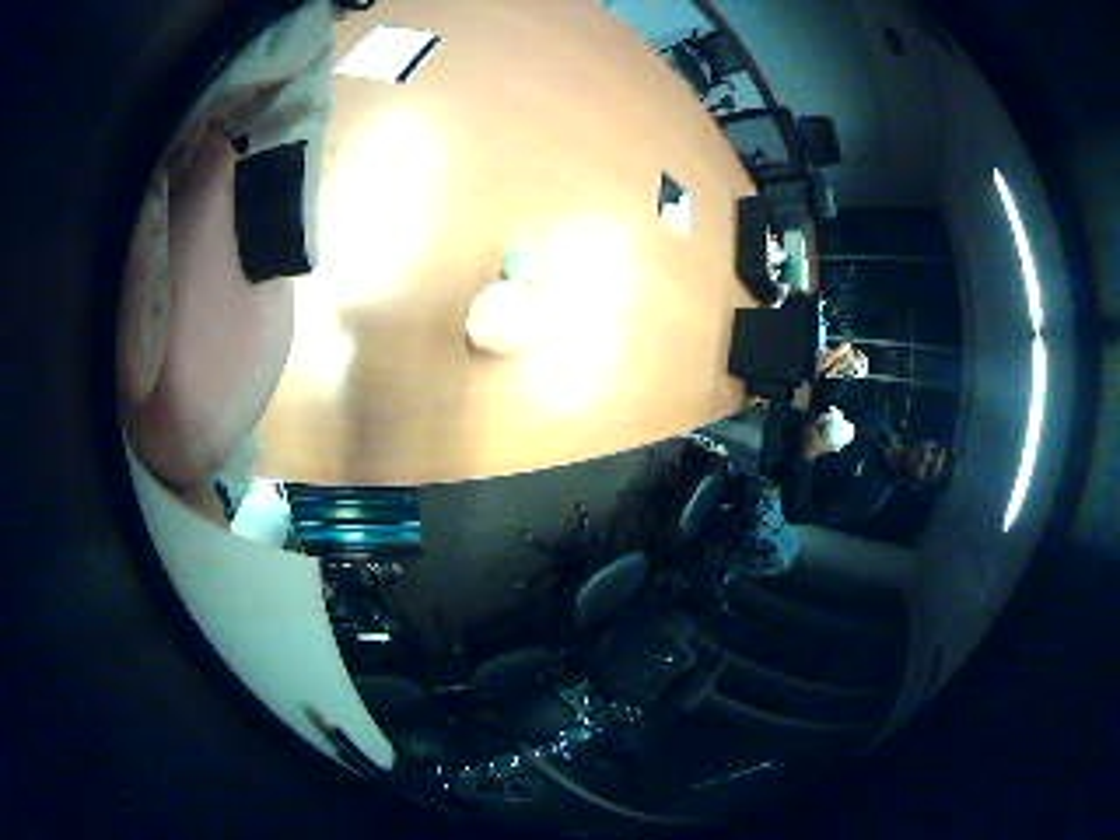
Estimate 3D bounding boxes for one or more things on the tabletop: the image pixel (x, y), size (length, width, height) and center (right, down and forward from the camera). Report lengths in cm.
1. white round object: [502, 316], [9.6, 8.1, 8.8], [-9.3, -14.0, 34.5] cm

